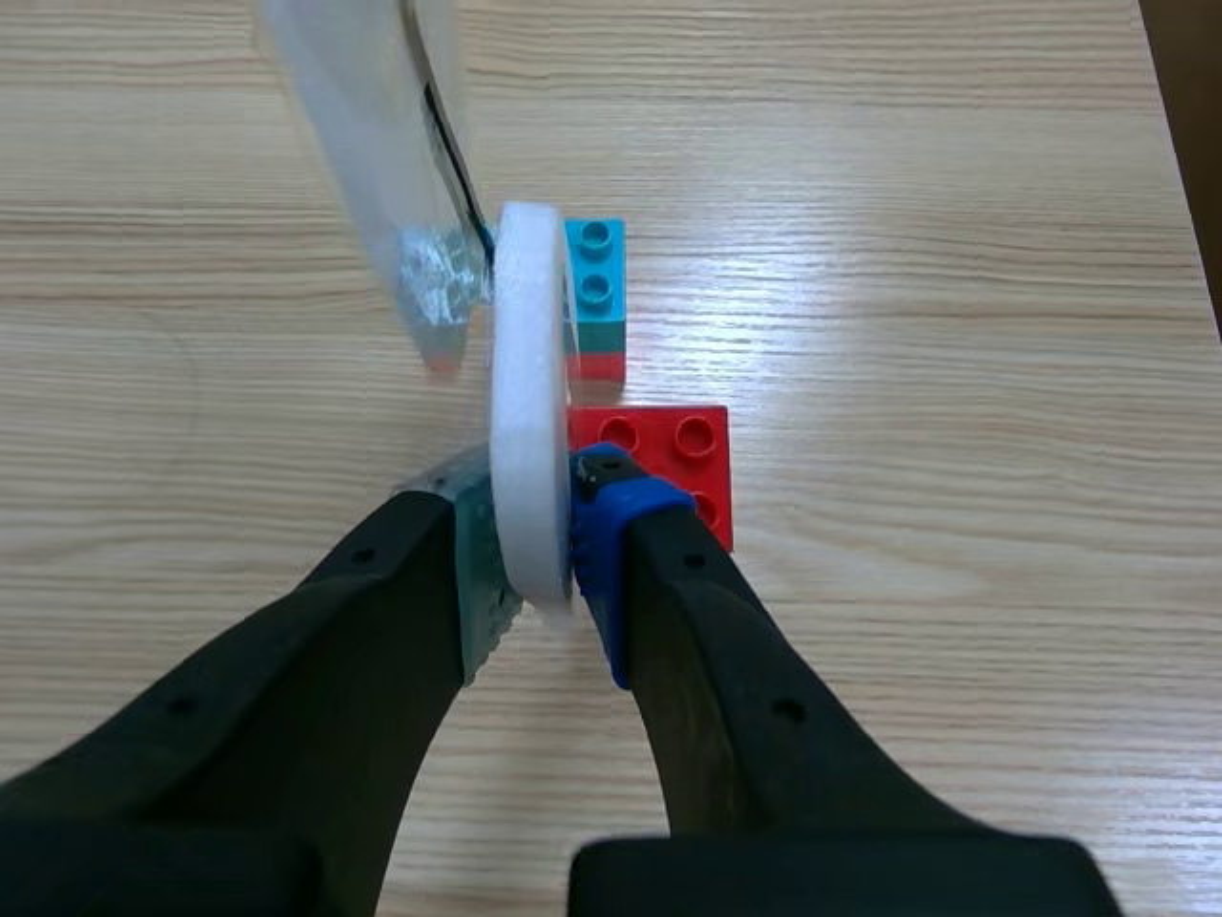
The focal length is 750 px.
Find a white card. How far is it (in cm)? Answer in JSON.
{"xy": [529, 363], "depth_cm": 9.5}
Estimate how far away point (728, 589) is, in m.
0.085
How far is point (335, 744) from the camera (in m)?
0.075
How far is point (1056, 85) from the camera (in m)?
0.281
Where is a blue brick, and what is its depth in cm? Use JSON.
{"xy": [594, 279], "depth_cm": 20.3}
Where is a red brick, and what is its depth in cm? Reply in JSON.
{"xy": [657, 442], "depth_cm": 16.2}
